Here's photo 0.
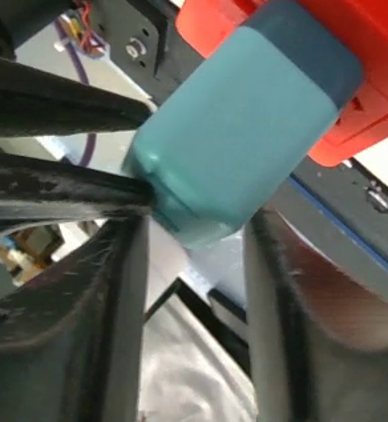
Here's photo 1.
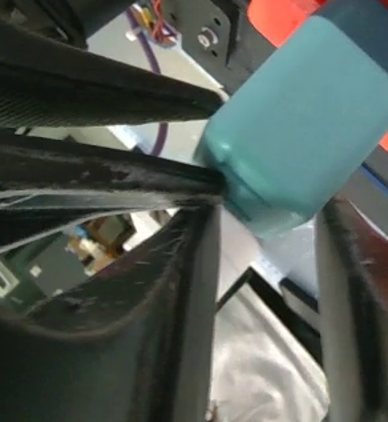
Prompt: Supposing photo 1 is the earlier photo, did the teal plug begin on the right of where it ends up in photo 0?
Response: yes

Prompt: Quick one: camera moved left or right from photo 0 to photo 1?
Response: left

